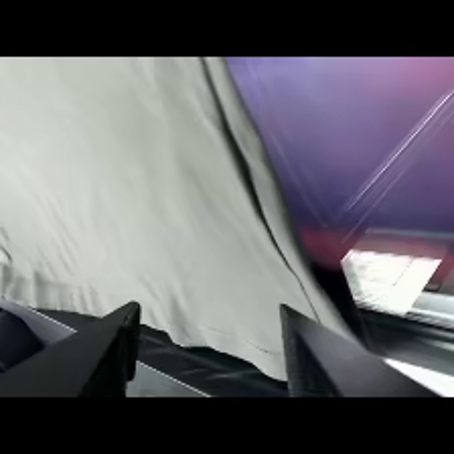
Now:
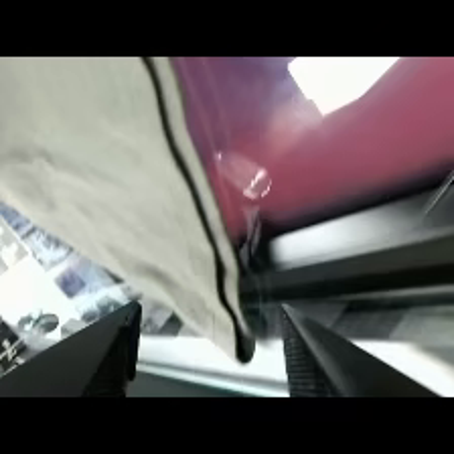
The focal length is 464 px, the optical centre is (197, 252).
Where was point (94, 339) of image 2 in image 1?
on the gripper
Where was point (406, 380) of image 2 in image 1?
on the gripper
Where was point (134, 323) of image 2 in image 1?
on the gripper
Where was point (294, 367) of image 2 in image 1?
on the gripper
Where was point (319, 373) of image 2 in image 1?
on the gripper
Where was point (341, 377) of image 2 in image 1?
on the gripper
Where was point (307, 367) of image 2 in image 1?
on the gripper
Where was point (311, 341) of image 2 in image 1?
on the gripper
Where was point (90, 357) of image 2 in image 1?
on the gripper
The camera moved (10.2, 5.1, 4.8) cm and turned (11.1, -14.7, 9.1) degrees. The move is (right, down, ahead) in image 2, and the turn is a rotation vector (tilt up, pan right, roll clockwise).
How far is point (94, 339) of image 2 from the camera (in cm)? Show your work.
In image 1: it moves with the camera, so can't triangulate
Depth ≈ 13.0 cm
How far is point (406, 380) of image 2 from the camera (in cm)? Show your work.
In image 1: it moves with the camera, so can't triangulate
Depth ≈ 10.6 cm
